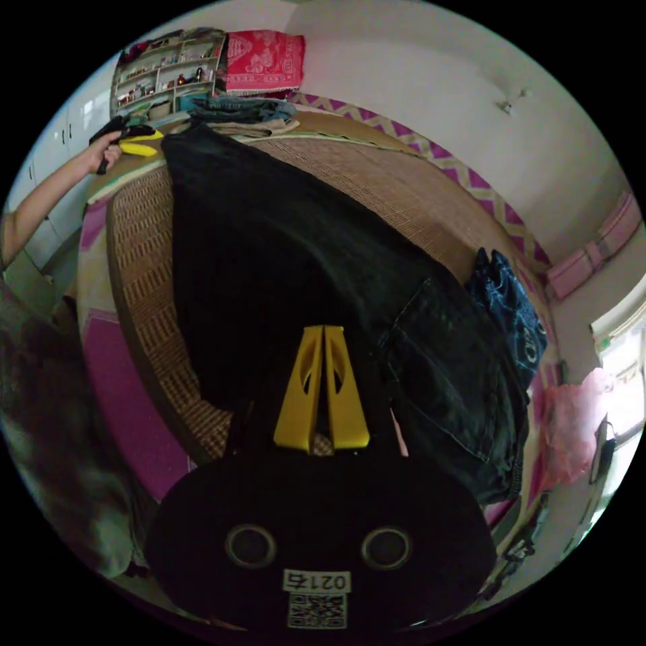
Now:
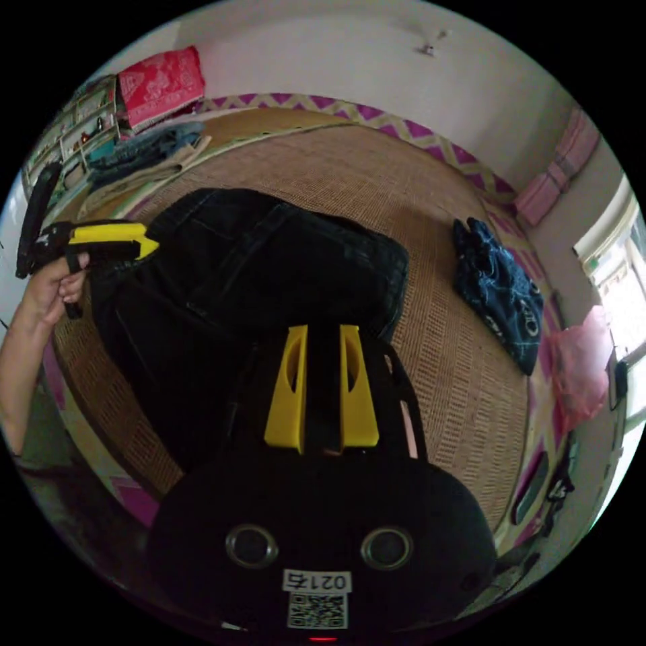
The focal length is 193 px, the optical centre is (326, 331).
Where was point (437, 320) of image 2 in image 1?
hidden
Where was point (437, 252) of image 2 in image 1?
[455, 261]
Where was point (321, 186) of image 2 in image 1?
[376, 185]
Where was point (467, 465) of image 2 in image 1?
hidden
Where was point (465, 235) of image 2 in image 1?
[485, 261]
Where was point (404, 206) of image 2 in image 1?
[439, 223]
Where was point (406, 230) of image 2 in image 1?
[434, 236]
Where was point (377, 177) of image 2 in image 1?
[425, 199]
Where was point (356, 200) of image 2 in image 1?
[400, 203]
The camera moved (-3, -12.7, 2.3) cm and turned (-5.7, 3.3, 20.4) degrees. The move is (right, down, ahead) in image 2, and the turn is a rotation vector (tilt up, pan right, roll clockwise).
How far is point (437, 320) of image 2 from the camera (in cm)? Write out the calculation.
Match in image 1: hidden, so can't triangulate
Estimated depth ~ 27.2 cm
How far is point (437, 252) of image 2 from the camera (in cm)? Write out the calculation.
Match in image 1: (455, 261)
Lens distortion: too large to triangulate
Estimated depth ~ 34.1 cm
